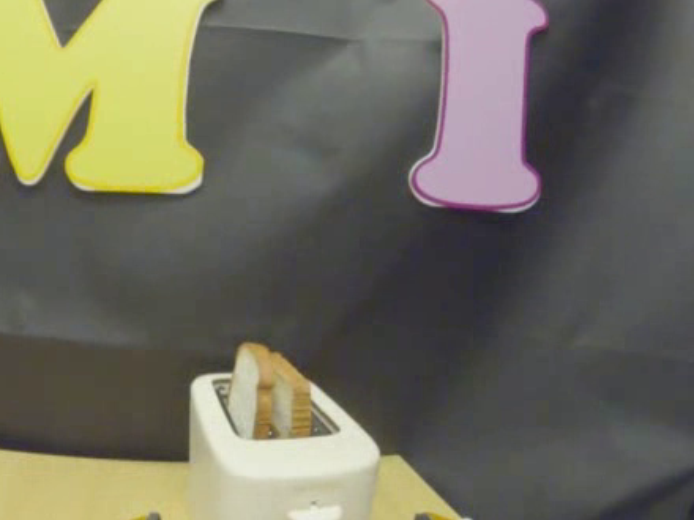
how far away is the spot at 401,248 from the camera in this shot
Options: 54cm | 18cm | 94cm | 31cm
54cm
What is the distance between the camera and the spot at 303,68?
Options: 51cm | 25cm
51cm
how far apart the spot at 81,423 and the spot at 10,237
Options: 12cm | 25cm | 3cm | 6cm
25cm
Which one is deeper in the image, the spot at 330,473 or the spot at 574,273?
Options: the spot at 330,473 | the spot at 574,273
the spot at 574,273
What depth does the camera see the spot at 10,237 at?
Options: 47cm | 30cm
47cm
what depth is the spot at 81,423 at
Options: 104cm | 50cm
50cm
